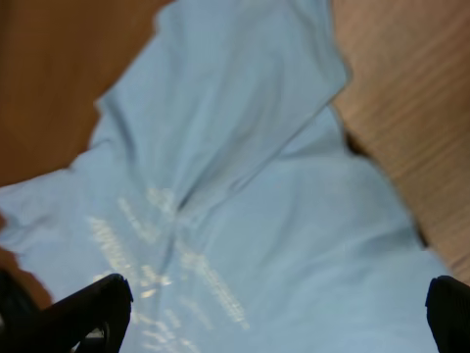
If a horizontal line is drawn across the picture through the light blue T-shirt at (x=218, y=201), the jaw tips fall below it.
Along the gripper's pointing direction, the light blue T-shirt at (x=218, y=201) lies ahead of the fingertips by 24.7 cm.
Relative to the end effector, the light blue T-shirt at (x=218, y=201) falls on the left.
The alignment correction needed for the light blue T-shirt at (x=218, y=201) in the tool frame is 7.0 cm left and 10.7 cm down.
